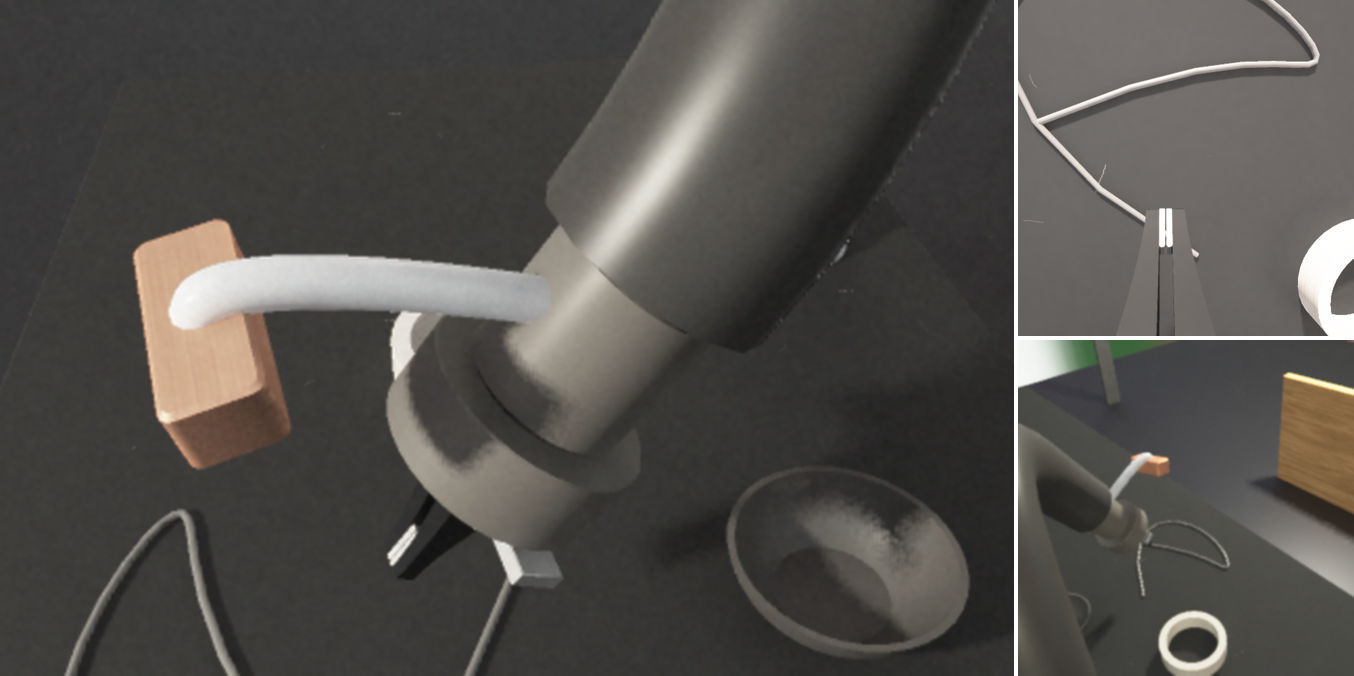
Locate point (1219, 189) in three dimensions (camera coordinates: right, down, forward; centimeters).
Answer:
(2.3, 1.5, 19.0)

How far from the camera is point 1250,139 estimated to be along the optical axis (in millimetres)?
187

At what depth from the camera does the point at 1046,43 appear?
152mm

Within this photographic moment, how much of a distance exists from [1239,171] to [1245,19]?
95 mm

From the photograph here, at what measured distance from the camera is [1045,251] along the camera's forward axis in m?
0.174

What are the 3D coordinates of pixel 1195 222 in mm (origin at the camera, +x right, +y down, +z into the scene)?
(7, 38, 191)

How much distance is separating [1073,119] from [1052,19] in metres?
0.056

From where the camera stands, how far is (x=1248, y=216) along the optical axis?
19.8 centimetres

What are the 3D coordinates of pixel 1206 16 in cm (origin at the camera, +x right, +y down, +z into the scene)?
(1.2, -9.1, 16.6)

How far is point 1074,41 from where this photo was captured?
154 mm

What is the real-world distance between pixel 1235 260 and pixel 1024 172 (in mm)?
155

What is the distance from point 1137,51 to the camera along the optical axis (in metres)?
0.162

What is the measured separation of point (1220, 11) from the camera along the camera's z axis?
0.167 m

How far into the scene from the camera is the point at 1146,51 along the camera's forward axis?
163mm

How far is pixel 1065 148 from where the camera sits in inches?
6.39

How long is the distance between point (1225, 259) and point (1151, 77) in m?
0.136

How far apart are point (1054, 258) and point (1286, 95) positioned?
0.188 meters
